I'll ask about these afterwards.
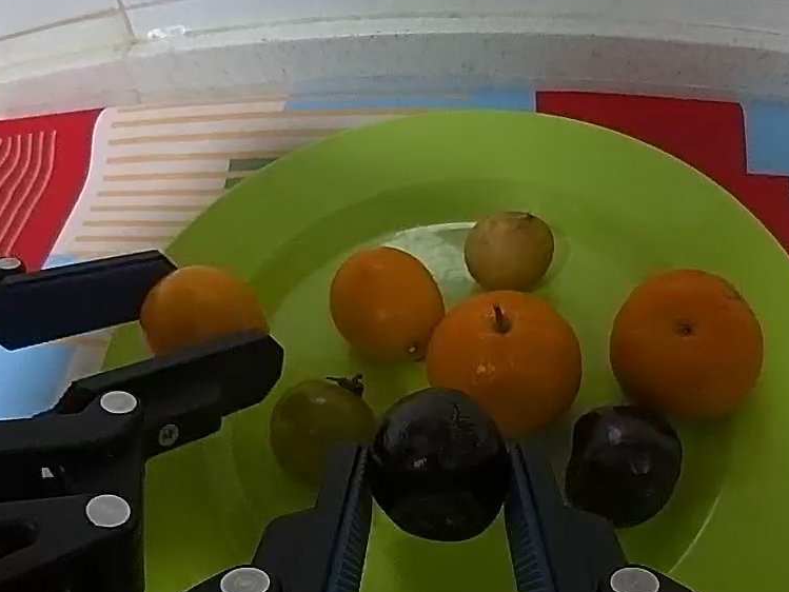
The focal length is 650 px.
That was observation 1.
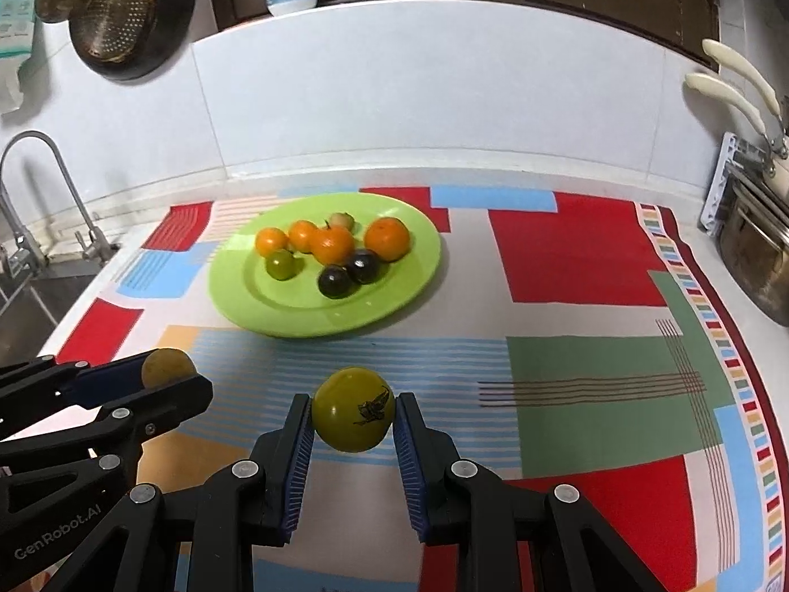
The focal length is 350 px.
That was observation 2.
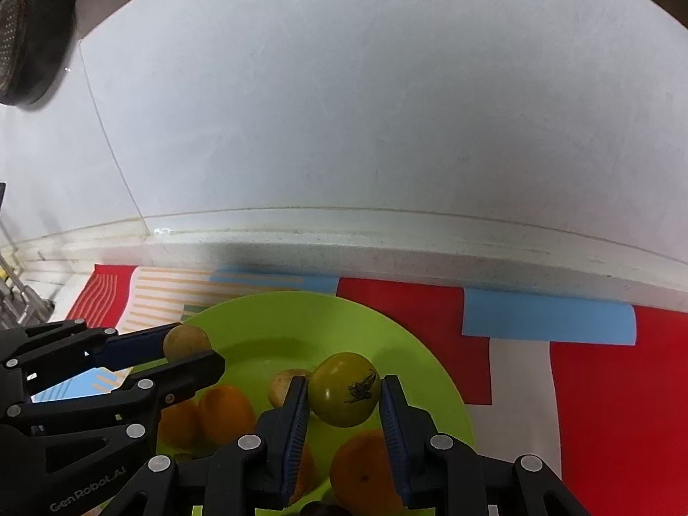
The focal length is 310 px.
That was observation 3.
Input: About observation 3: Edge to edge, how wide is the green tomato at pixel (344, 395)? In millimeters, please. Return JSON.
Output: {"estimate_mm": 27}
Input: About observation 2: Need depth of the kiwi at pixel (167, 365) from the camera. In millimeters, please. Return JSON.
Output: {"estimate_mm": 137}
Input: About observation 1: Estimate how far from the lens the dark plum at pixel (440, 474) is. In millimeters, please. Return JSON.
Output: {"estimate_mm": 108}
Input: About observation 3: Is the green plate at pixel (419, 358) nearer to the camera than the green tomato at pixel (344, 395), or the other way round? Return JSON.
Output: {"estimate": "green tomato"}
